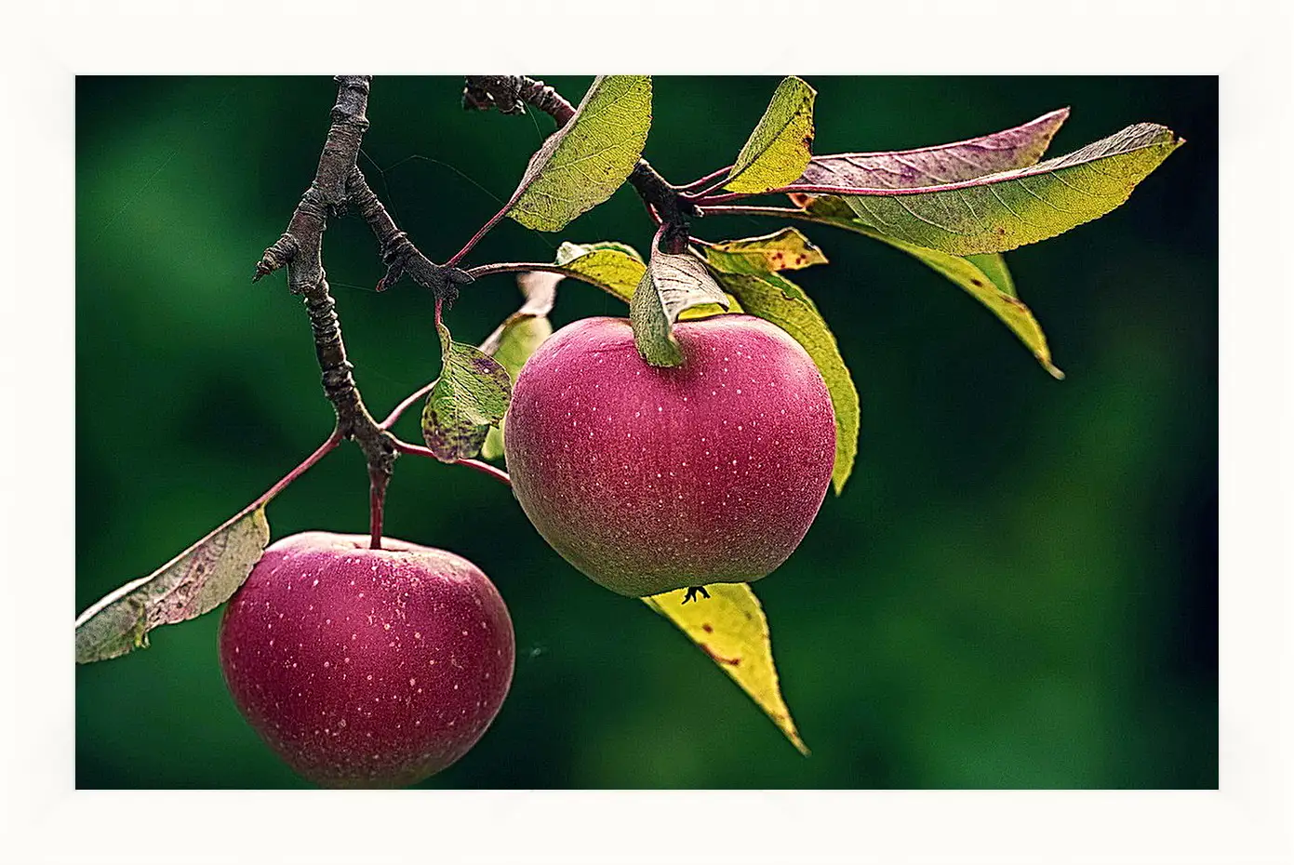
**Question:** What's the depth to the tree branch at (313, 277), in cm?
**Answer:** The camera is 46.9 centimetres from the tree branch at (313, 277).

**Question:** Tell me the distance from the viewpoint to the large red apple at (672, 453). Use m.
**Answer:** It's 0.444 metres away.

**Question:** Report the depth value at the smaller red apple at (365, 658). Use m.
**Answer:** That's 0.502 metres.

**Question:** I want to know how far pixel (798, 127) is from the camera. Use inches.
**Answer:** It's 17.8 inches away.

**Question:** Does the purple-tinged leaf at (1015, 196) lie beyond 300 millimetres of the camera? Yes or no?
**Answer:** Yes

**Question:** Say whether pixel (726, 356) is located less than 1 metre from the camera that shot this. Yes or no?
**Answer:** Yes

